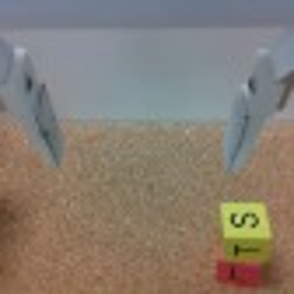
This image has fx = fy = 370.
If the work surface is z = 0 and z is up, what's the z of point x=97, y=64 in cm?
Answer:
6.3
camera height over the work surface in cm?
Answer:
30.9
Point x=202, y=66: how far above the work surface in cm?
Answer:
5.7
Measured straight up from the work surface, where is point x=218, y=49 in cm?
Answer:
7.9
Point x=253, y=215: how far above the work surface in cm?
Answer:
7.1
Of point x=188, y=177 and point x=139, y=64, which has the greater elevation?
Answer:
point x=139, y=64
